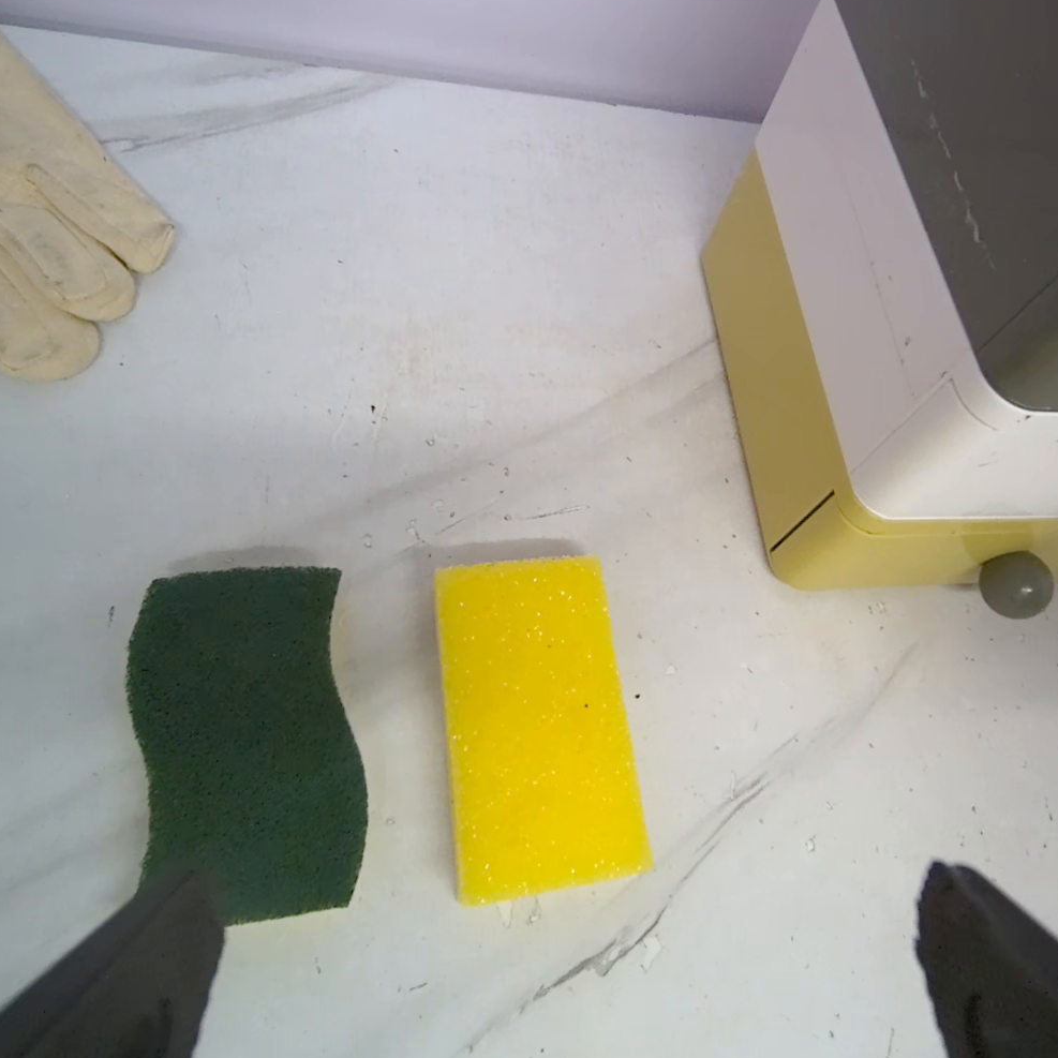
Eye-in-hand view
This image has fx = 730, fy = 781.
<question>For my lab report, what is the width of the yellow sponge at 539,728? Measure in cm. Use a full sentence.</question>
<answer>The real-world width of the yellow sponge at 539,728 is close to 7 cm.</answer>
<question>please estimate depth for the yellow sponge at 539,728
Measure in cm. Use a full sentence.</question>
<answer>From where the picture was taken, the yellow sponge at 539,728 is about 27 cm away.</answer>
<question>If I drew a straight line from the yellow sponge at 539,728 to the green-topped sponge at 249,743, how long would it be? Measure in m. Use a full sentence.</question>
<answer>A straight line from the yellow sponge at 539,728 to the green-topped sponge at 249,743 would be 0.10 m long.</answer>
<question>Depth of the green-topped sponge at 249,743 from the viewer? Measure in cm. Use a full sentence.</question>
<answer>The green-topped sponge at 249,743 sits 24 cm from the camera.</answer>
